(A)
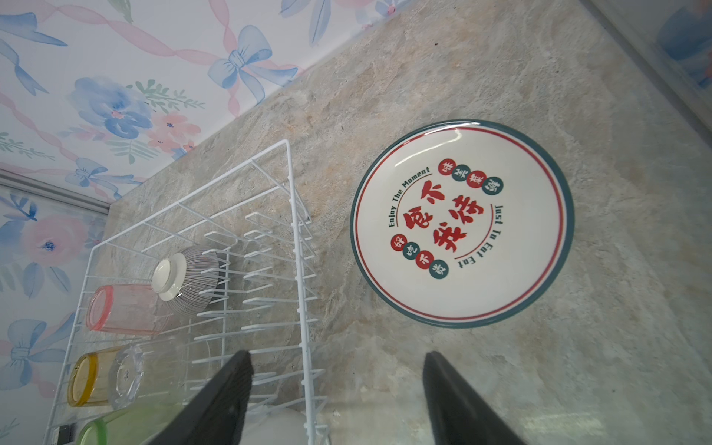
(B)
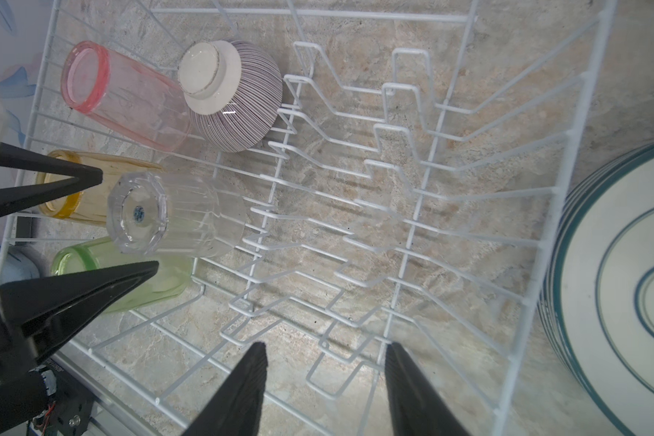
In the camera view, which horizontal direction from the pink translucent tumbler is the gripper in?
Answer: Right.
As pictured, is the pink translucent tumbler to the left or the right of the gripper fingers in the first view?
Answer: Left.
